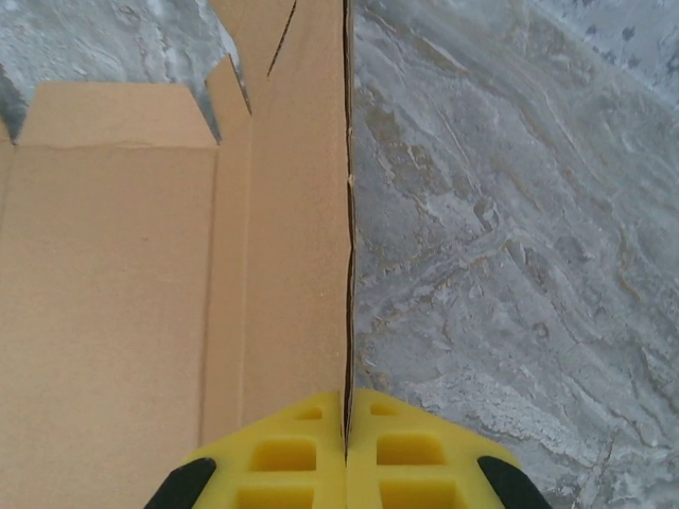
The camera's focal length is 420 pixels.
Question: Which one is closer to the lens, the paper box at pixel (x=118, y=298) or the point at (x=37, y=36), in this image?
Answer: paper box at pixel (x=118, y=298)

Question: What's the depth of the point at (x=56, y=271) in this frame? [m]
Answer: 0.294

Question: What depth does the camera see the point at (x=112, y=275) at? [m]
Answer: 0.298

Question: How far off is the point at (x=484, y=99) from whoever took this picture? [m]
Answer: 0.380

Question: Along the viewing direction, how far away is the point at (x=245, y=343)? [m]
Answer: 0.265

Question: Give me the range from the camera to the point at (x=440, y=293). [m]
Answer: 0.334

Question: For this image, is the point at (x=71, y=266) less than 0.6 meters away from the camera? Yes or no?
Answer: Yes

